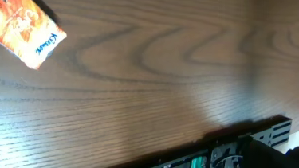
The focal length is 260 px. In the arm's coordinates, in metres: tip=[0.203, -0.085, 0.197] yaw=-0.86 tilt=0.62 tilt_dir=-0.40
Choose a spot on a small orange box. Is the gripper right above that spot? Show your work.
Small orange box: at (18, 24)
Where the gripper would land: (7, 62)
Offset right in the image ≈ 0.006 m
Offset up in the image ≈ 0.039 m
Image right, in the arm's axes = (cos(yaw), sin(yaw)) = (cos(-0.86), sin(-0.86)) = (0.652, -0.758)
Image up, in the arm's axes = (-sin(yaw), cos(yaw)) = (0.758, 0.652)
Move = offset right * image right + offset up * image up = 0.006 * (0.652, -0.758) + 0.039 * (0.758, 0.652) = (0.033, 0.021) m
Goal = tip + move = (0.203, -0.085) + (0.033, 0.021) = (0.236, -0.064) m
Length of the move = sqrt(0.033^2 + 0.021^2) = 0.039 m
Lined up (within 0.02 m)? 0.039 >= 0.02, so no
